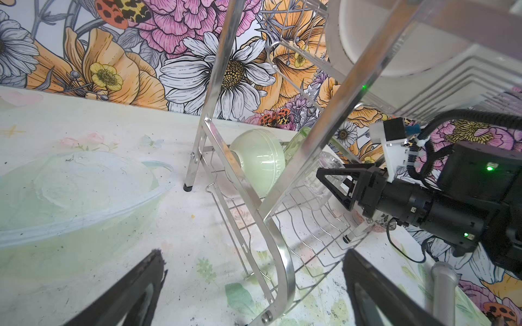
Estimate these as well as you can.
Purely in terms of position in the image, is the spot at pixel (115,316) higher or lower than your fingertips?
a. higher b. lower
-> b
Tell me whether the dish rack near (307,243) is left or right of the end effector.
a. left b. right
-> b
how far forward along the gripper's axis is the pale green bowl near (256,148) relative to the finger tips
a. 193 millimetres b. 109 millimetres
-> a
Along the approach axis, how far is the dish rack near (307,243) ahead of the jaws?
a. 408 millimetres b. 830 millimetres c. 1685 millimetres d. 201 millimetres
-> d
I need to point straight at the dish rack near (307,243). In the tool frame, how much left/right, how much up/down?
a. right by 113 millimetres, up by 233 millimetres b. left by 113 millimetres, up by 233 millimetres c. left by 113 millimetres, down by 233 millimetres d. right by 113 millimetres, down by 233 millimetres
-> d
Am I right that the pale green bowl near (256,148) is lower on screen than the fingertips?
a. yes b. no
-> b
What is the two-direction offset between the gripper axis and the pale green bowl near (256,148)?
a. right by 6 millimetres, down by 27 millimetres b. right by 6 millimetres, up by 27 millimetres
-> a
